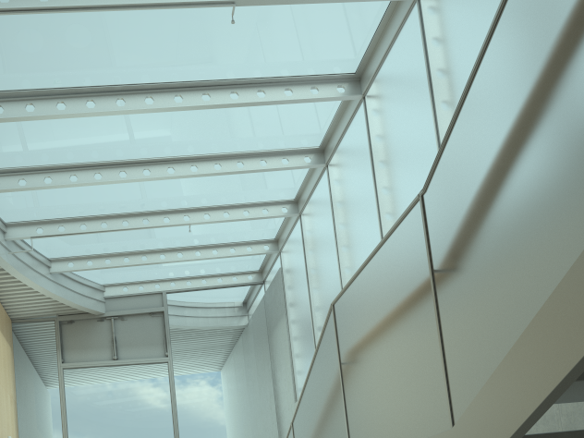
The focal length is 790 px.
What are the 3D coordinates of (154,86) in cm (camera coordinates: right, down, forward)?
(-143, -132, 880)

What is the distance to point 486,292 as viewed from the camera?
282 cm

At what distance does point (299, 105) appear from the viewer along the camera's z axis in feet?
32.1

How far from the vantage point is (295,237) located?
12.8 m

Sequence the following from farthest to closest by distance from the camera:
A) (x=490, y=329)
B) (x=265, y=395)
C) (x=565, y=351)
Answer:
(x=265, y=395) > (x=490, y=329) > (x=565, y=351)

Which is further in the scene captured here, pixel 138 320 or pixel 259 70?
pixel 138 320

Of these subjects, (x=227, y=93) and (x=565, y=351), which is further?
(x=227, y=93)

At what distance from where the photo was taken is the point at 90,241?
12.7 m

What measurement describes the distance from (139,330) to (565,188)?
13.1 meters

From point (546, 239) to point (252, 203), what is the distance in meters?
9.94

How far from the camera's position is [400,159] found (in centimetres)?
820

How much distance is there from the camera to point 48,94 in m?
8.59

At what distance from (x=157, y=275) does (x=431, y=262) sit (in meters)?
12.0

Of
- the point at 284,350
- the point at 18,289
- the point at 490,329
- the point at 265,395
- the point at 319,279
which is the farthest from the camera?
the point at 265,395

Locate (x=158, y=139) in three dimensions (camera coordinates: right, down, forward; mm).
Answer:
(-1588, -901, 9911)

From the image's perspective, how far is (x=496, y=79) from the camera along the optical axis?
2808 millimetres

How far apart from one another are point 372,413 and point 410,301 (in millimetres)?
828

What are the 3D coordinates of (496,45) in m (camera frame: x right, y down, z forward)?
(0.67, -0.55, 2.82)

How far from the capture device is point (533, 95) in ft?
8.41

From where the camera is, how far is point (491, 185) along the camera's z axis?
282 cm

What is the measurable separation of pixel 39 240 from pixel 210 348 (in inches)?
158

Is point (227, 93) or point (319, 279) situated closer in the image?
point (227, 93)

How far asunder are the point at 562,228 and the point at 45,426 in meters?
13.0
